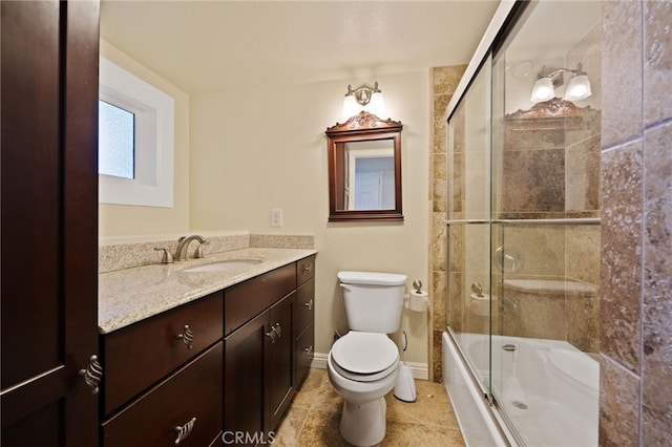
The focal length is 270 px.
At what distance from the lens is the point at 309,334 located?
179cm

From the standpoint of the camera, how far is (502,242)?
1.37 m

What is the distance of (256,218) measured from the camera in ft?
6.69

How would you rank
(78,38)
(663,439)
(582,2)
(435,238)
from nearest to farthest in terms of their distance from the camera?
(663,439), (78,38), (582,2), (435,238)

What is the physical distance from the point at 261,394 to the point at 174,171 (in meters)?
1.65

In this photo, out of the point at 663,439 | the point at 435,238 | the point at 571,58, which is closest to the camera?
the point at 663,439

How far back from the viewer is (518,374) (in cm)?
132

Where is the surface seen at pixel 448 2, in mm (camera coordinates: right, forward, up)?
(524, 1230, 1026)

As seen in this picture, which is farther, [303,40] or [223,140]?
[223,140]

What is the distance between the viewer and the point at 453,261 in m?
1.75

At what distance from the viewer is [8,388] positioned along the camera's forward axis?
36 centimetres

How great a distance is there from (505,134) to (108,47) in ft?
7.26

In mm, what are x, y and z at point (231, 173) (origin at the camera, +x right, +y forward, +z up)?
(-814, 2064, 388)

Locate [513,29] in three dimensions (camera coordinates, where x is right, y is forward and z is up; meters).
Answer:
(0.72, 1.08, 0.79)

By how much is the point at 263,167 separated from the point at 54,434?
1.77 meters

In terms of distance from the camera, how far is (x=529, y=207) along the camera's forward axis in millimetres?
1369

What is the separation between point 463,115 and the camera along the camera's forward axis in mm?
1608

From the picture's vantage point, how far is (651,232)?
1.11ft

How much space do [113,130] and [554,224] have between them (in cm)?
250

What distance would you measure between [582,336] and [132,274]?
6.75 ft

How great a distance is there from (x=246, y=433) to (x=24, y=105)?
1.17 m

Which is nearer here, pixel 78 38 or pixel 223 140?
pixel 78 38
